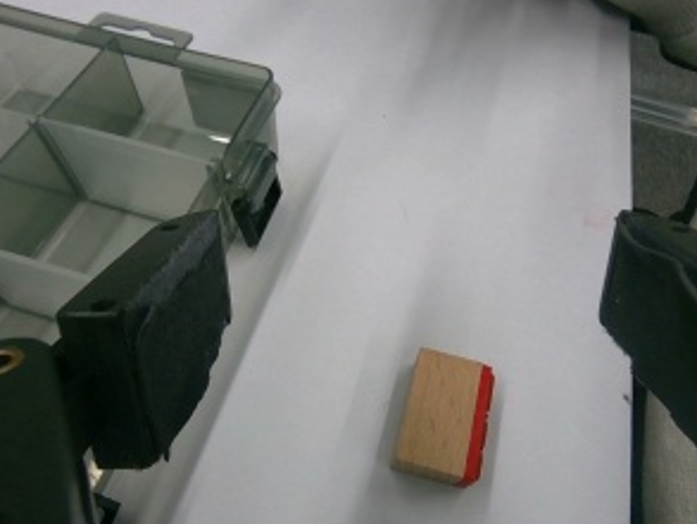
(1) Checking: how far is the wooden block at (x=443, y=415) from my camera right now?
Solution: 15.2 cm
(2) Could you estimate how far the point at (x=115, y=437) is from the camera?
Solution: 7.0 cm
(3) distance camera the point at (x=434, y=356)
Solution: 16.1 cm
